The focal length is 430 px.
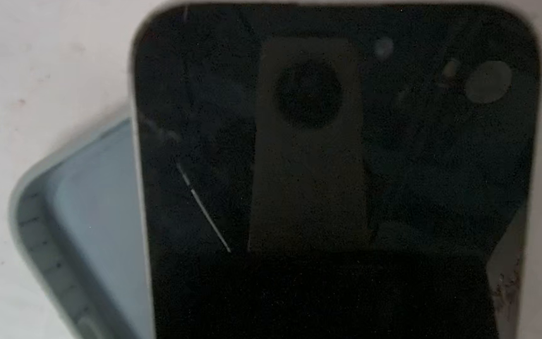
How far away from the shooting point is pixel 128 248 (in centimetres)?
10.2

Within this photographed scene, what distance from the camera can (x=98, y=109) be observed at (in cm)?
9.7

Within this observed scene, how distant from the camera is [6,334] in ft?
0.355

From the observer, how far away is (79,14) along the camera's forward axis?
0.310 feet

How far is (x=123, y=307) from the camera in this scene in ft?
0.343

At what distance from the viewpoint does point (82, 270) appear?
104 mm

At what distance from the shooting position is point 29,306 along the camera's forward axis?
0.350 ft

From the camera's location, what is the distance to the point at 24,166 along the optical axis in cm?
10.1
